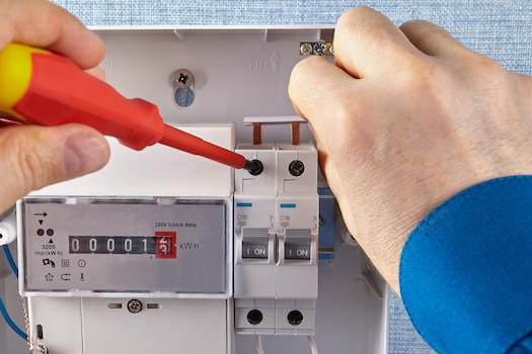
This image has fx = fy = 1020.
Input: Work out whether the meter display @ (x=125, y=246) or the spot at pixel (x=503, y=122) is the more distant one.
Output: the meter display @ (x=125, y=246)
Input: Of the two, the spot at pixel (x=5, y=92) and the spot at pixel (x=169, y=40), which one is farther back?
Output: the spot at pixel (x=169, y=40)
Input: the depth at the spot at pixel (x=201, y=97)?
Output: 52.2 cm
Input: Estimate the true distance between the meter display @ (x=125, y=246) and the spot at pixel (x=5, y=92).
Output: 17.1 cm
